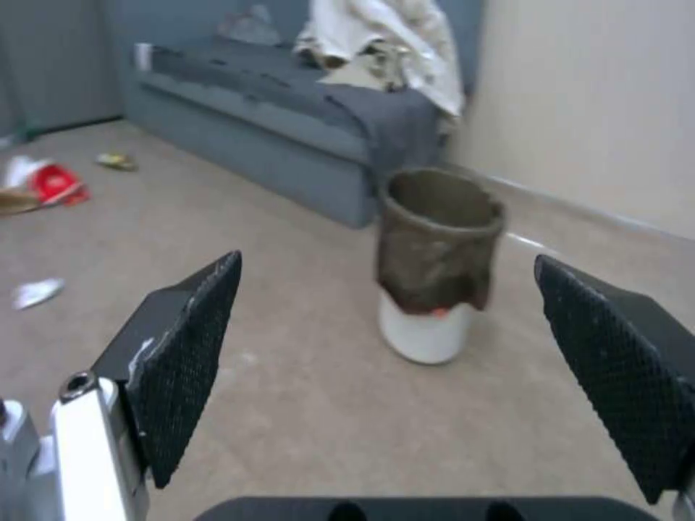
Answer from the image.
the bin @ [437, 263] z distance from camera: 0.621 m
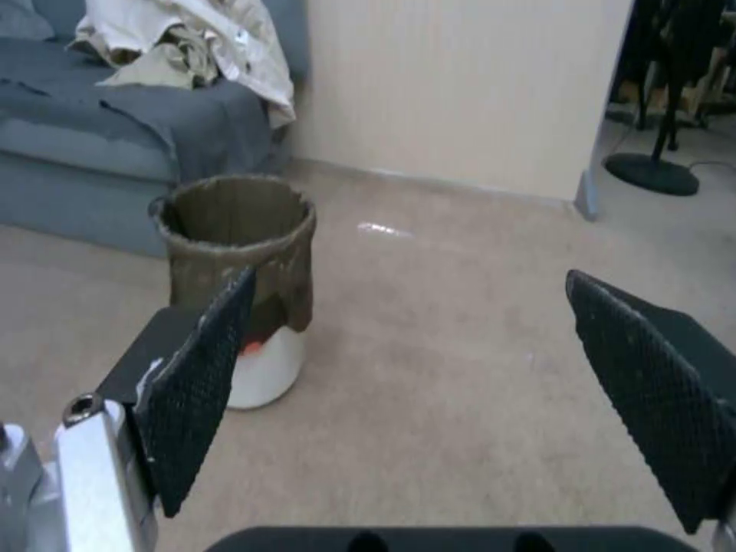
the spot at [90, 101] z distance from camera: 0.840 m
